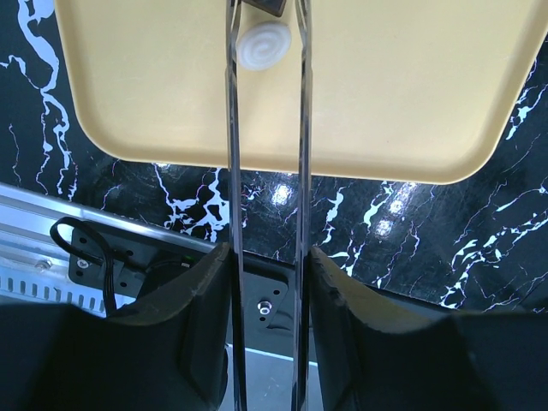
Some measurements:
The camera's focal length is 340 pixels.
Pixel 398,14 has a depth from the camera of 0.214m.
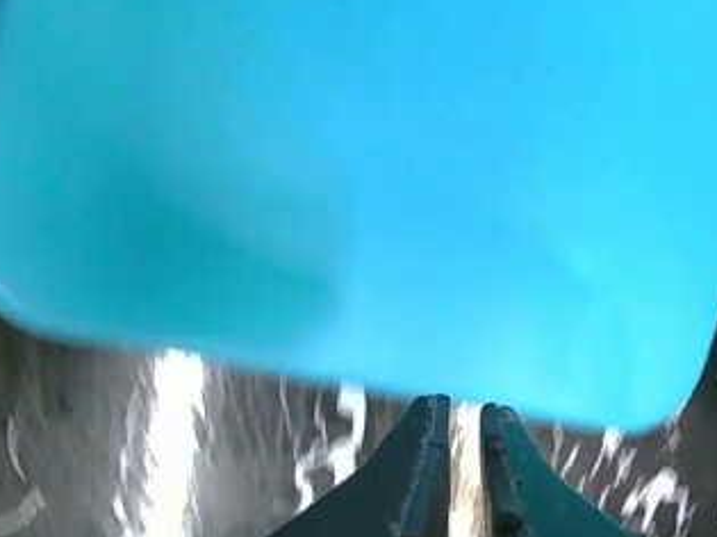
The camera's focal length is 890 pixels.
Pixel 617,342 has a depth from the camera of 0.220m.
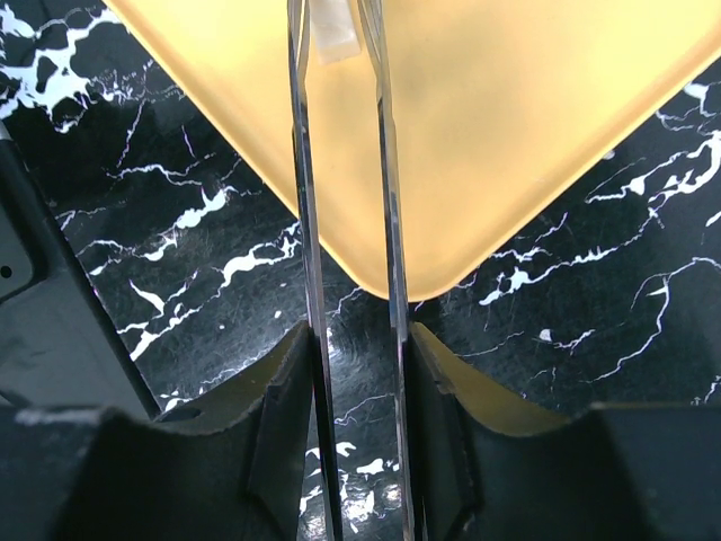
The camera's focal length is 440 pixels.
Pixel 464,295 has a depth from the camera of 0.216m.
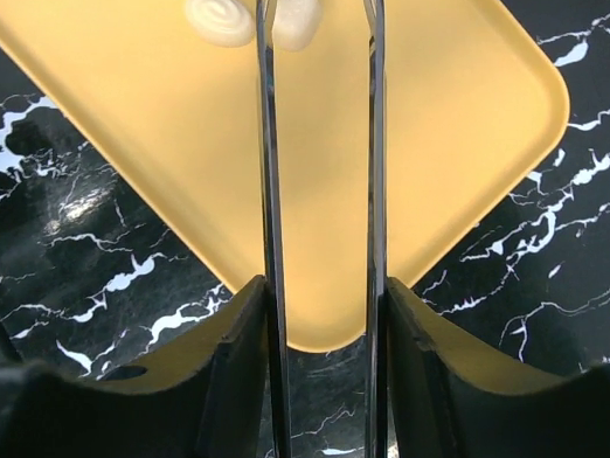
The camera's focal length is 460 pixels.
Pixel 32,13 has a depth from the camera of 0.250m.
